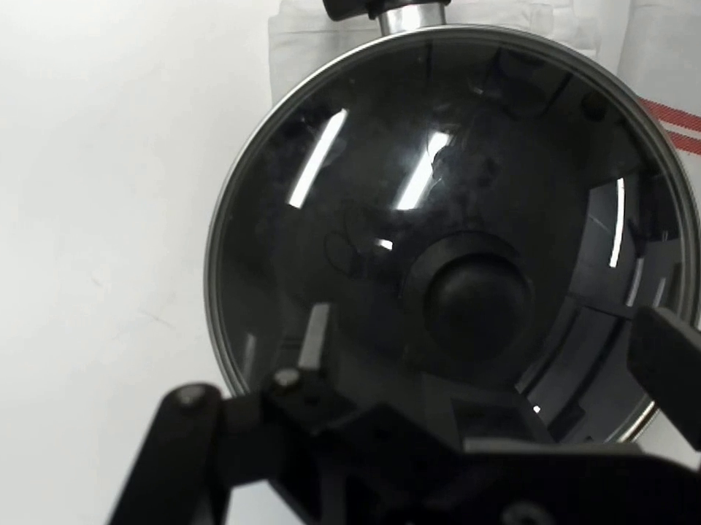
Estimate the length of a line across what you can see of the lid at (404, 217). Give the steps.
Actual size ~ 23.5 cm
Opposite edges: (231, 176), (699, 288)
Size in pixels = sqrt((699 - 231)**2 + (288 - 176)**2) = 481 px
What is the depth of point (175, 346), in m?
0.382
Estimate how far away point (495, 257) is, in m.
0.219
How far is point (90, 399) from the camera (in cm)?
38.5
